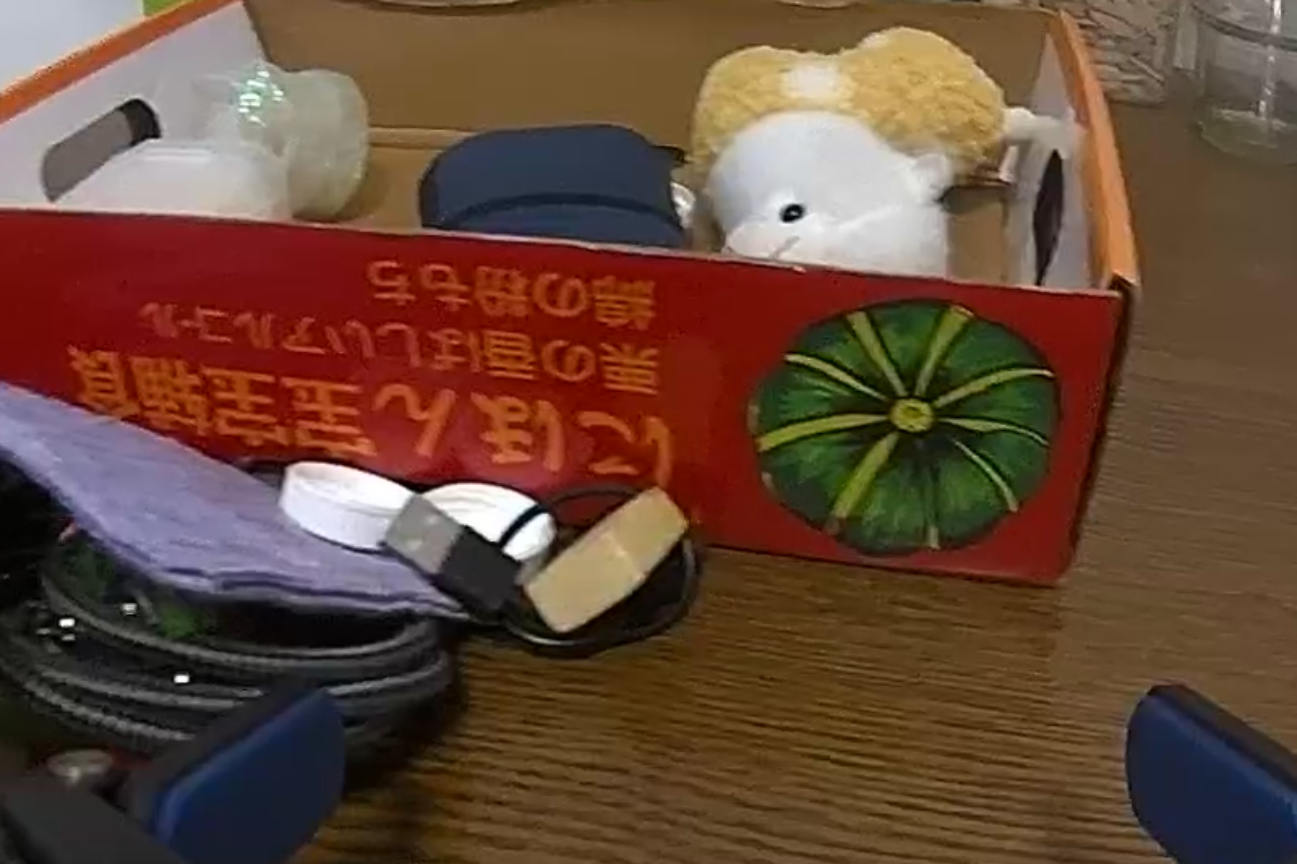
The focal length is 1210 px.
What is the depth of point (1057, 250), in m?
0.292
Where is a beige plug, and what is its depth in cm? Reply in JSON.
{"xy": [608, 560], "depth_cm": 22.0}
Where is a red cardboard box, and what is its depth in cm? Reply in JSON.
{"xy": [479, 373], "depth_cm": 24.4}
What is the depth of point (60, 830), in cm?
7.3
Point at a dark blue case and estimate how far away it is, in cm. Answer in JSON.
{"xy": [560, 195], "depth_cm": 30.8}
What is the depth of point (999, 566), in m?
0.247
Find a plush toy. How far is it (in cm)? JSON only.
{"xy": [835, 179], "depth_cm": 32.6}
